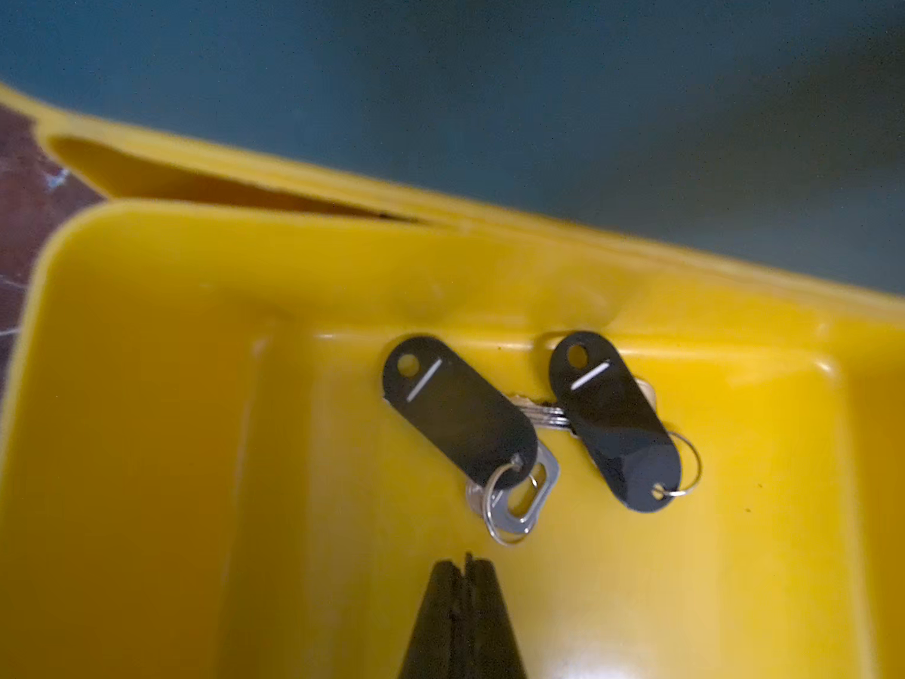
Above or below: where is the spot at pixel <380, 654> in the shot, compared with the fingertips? below
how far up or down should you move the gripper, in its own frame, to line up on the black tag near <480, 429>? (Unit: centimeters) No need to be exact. up by 2 cm
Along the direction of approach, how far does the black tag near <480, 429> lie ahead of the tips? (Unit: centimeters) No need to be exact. 3 cm
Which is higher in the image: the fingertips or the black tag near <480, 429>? the black tag near <480, 429>
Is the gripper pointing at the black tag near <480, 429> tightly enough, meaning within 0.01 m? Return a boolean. false
